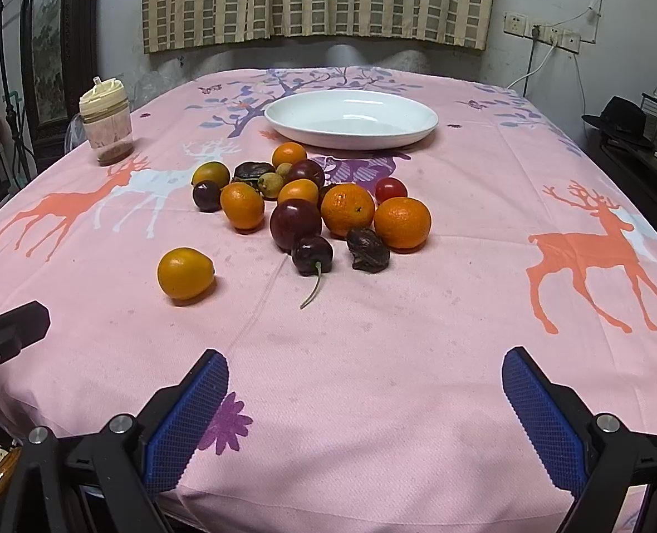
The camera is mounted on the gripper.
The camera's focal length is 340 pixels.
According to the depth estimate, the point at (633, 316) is 19.1 centimetres from the camera.
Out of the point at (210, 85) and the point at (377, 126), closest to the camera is the point at (377, 126).
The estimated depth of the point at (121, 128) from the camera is 42.0 centimetres.
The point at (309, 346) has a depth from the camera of 19.2 centimetres.
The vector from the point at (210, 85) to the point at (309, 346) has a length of 79.7 centimetres.
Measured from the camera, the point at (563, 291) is 22.0 centimetres away.
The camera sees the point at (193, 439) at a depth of 8.2 centimetres.
